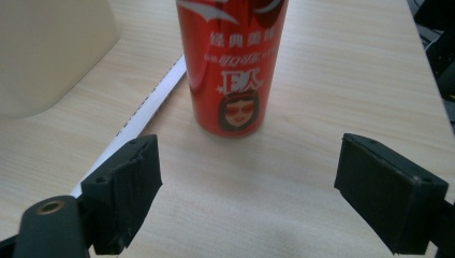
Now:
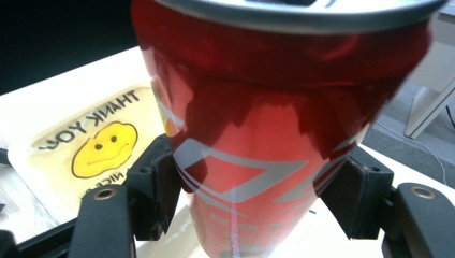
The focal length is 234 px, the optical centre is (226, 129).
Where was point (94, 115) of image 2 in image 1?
out of view
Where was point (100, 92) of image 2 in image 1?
out of view
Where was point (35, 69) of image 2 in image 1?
out of view
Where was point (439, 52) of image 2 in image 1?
out of view
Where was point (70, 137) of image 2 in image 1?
out of view
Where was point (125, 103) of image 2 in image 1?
out of view
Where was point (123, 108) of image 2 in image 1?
out of view
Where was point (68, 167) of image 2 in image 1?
out of view
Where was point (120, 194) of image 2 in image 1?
on the gripper
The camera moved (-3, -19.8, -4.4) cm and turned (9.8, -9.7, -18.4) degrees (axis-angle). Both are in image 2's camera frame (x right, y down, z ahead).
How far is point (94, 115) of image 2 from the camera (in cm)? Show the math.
Match in image 1: out of view, so can't triangulate
Depth ~ 25.1 cm
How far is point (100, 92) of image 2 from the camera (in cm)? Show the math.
Match in image 1: out of view, so can't triangulate
Depth ~ 48.7 cm
